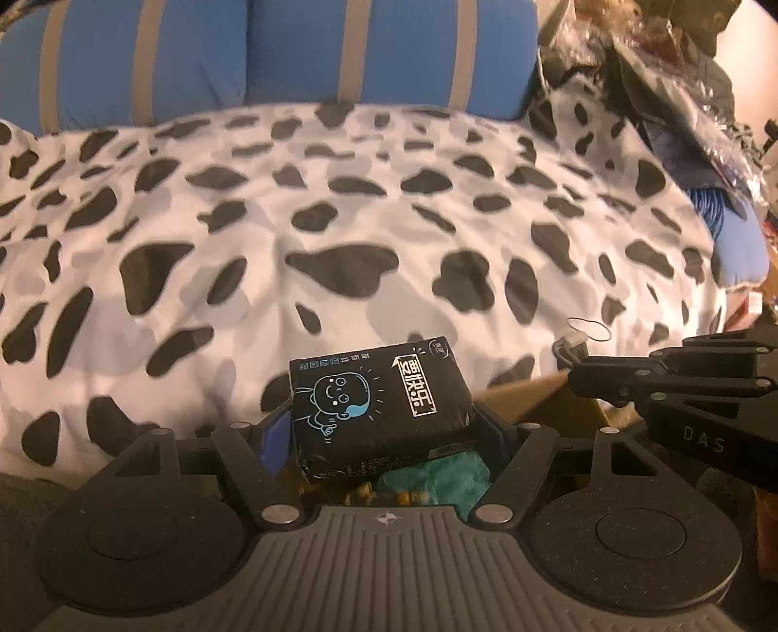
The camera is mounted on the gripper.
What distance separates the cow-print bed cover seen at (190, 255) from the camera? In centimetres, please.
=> 30.4 centimetres.
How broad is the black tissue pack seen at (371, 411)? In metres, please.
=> 0.067 metres.
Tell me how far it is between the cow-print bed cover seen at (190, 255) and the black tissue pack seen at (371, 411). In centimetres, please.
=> 27.2 centimetres.
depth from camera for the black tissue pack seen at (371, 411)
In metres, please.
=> 0.126 metres.
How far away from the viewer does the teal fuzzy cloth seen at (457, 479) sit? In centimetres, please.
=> 27.1 centimetres.
